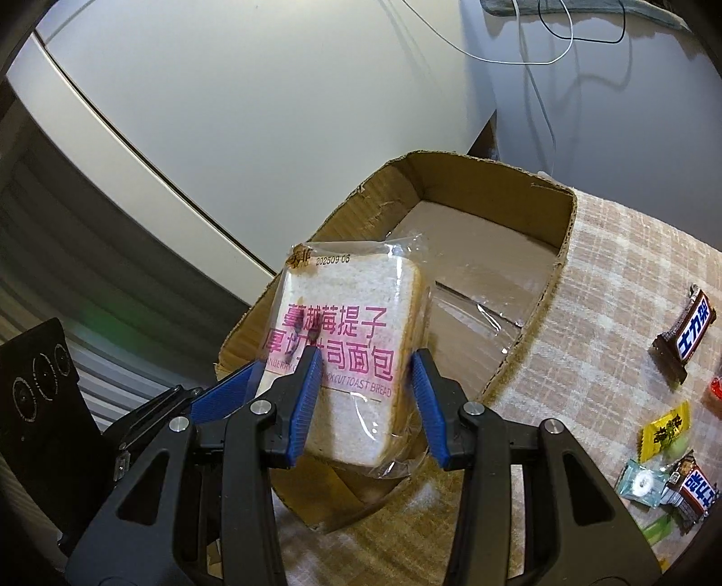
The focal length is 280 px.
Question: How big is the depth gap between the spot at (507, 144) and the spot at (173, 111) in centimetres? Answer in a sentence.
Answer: With the spot at (173, 111) set to zero depth, the spot at (507, 144) sits at 44.9 cm.

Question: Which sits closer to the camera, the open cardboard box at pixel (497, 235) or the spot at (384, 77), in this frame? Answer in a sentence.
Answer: For the open cardboard box at pixel (497, 235) versus the spot at (384, 77), closer to the camera is the open cardboard box at pixel (497, 235).

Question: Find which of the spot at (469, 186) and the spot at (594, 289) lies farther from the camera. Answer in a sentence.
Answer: Comparing the spot at (469, 186) with the spot at (594, 289), the object at greater depth is the spot at (469, 186).

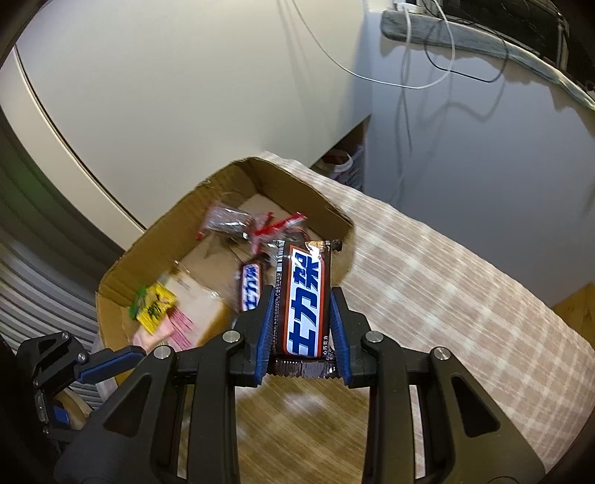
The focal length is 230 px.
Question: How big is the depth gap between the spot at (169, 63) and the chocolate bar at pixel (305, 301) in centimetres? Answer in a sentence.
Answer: With the chocolate bar at pixel (305, 301) set to zero depth, the spot at (169, 63) sits at 7.4 cm.

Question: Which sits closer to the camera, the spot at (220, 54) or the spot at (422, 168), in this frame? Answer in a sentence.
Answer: For the spot at (220, 54) versus the spot at (422, 168), closer to the camera is the spot at (220, 54).

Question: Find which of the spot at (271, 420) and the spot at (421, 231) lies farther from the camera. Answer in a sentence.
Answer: Comparing the spot at (271, 420) with the spot at (421, 231), the object at greater depth is the spot at (421, 231).

